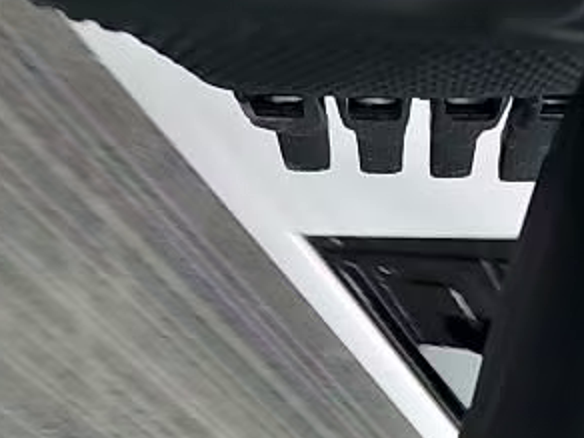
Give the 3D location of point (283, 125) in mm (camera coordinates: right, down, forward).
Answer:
(-1, -19, 128)

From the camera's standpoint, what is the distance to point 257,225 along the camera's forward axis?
698mm

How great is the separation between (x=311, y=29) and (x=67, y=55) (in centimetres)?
62.1

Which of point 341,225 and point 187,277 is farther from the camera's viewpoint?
point 187,277

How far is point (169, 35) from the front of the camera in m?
0.070

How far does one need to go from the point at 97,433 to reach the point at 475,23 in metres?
0.686

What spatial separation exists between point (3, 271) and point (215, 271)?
199 mm

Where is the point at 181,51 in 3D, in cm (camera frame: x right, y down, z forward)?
(-1.2, -2.0, 7.7)

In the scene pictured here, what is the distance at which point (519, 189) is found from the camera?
352 mm

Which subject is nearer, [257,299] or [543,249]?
[543,249]

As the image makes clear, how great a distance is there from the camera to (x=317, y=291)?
2.369ft

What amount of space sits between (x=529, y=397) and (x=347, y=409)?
81.4 cm

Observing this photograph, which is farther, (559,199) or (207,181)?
(207,181)

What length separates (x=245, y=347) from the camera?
2.408ft

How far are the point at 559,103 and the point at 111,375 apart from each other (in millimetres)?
634

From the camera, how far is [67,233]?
639mm

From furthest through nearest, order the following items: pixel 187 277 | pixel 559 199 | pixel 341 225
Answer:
pixel 187 277
pixel 341 225
pixel 559 199

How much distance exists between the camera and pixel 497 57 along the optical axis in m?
0.070

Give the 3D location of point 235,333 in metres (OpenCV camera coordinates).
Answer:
(-0.065, 0.134, 0.726)

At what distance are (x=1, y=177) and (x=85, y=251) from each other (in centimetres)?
9.5

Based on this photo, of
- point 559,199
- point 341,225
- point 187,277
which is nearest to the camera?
point 559,199

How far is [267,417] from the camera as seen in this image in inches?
29.91

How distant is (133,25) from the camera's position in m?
0.068
